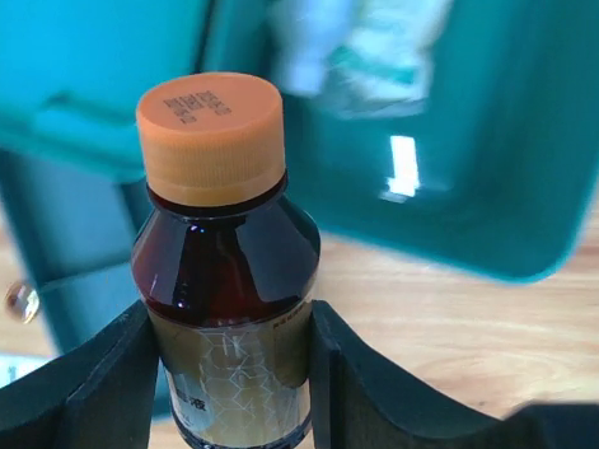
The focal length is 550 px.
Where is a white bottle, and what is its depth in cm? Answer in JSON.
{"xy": [314, 13], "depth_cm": 28.1}
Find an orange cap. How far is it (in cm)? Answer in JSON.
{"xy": [210, 115], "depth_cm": 9.9}
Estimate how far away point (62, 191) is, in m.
0.364
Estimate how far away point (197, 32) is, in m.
0.239
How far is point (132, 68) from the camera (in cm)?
25.1
